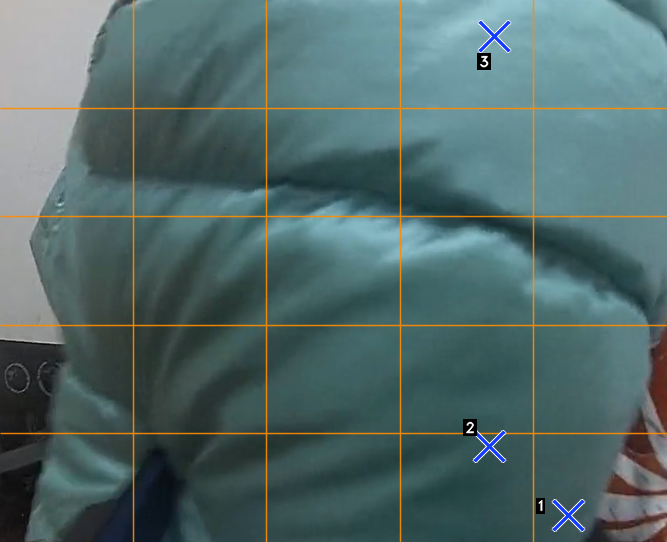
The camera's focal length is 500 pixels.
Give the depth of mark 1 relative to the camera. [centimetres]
6.1

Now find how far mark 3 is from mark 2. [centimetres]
5.4

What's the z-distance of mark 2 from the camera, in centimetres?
5.9

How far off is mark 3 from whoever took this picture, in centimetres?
5.9

